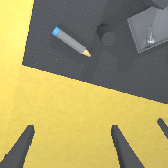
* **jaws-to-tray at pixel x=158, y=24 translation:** 7.4 inches right / 1.9 inches up / 9.7 inches forward
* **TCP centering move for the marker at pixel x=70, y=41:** 0.4 inches left / 0.5 inches up
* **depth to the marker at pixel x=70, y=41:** 13.2 inches
